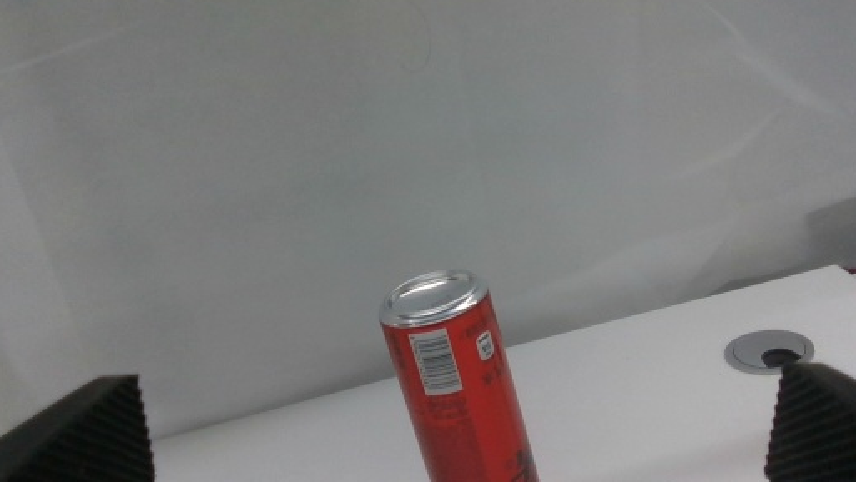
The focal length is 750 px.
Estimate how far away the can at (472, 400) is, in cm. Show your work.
Physical span ≈ 5.1 cm
Opposite edges: (411, 417), (514, 389)
Apparent span = √((514 − 411)² + (417 − 389)²) = 107 px
Distance from the camera = focal length × physical span ÷ apparent span = 750 × 5.1 ÷ 107 = 35.7 cm
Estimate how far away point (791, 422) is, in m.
0.112
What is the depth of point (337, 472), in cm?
50.0
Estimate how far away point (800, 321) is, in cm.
52.5
